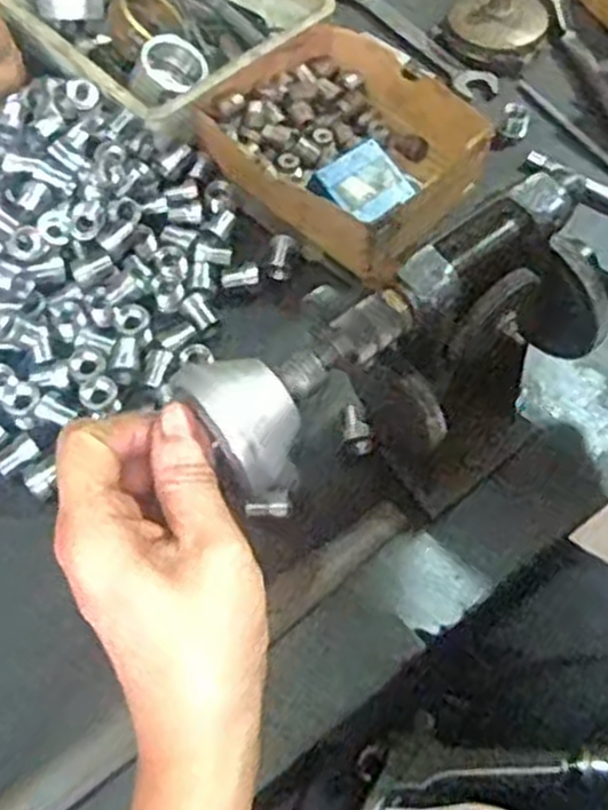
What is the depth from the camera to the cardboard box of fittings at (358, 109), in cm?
60.2
